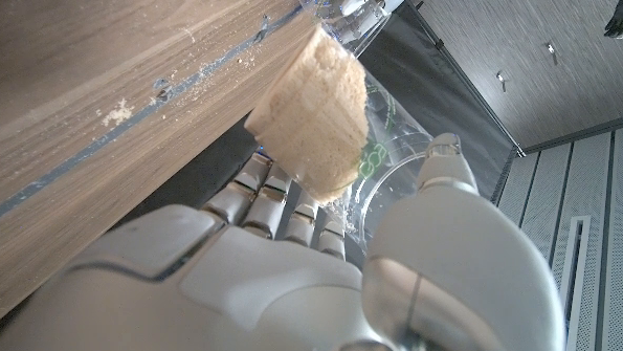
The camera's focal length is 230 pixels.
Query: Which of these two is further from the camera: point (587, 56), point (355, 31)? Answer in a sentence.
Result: I think point (587, 56).
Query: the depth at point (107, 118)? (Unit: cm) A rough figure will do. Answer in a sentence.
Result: The depth is 25cm.
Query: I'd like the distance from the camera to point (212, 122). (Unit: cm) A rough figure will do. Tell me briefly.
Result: 47cm, roughly.
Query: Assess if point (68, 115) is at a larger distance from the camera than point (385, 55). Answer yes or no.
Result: No
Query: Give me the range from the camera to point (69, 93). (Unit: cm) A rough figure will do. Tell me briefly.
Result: Close to 20cm.
